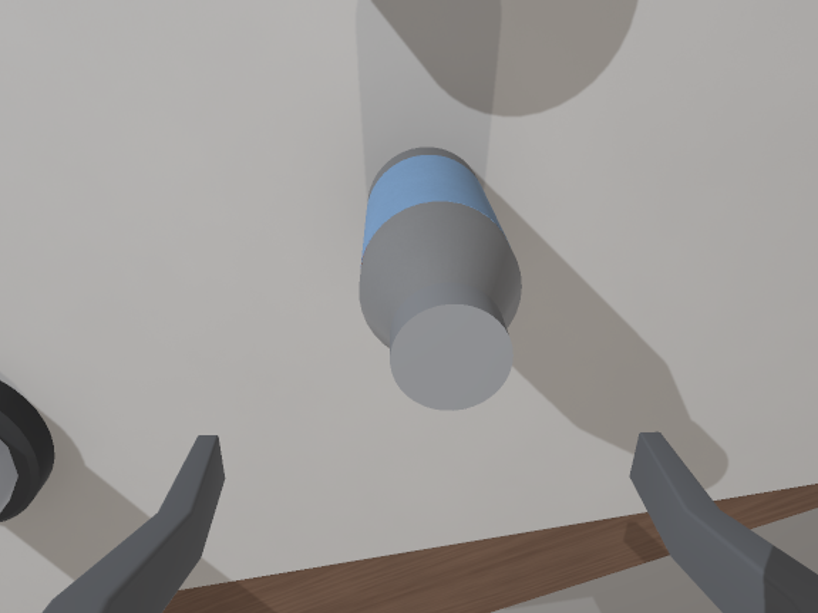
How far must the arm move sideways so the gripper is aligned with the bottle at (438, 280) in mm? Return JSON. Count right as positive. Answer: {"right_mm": 5}
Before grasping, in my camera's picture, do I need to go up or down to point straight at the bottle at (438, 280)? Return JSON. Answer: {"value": "up"}
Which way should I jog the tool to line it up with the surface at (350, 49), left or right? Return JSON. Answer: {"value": "left"}
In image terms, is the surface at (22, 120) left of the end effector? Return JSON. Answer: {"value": true}
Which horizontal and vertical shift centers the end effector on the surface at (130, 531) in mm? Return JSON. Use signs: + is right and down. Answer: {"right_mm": -148, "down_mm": 185}
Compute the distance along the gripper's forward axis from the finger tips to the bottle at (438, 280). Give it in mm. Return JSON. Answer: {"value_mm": 45}
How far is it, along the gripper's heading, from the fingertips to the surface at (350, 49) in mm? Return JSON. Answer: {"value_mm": 162}
